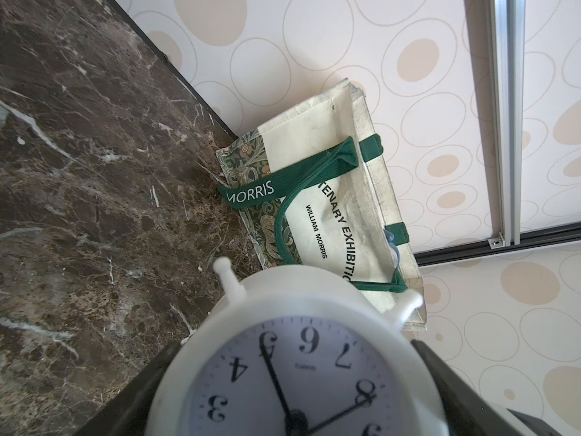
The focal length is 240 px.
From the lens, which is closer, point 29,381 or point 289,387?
point 289,387

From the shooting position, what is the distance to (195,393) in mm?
73

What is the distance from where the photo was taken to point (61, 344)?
0.676 ft

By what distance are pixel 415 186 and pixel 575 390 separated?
0.481m

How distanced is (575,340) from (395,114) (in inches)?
23.10

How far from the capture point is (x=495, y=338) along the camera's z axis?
1.886 ft

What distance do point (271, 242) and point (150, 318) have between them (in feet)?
0.655

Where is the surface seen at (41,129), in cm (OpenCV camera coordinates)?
(-23.2, -7.7, 23.0)

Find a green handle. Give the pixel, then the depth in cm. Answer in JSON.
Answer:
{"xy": [250, 193], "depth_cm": 38.4}

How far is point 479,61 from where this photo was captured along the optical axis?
0.361 m

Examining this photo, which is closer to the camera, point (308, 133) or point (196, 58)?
point (308, 133)

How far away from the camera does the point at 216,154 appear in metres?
0.410

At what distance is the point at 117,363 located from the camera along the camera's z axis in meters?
0.233

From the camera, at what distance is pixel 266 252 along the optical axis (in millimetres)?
437

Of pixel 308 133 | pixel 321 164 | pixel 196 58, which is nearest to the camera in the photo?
pixel 321 164

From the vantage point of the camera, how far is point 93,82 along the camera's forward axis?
0.916 feet

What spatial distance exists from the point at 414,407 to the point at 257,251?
373 millimetres

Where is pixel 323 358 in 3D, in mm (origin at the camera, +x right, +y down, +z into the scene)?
(11, 41, 76)
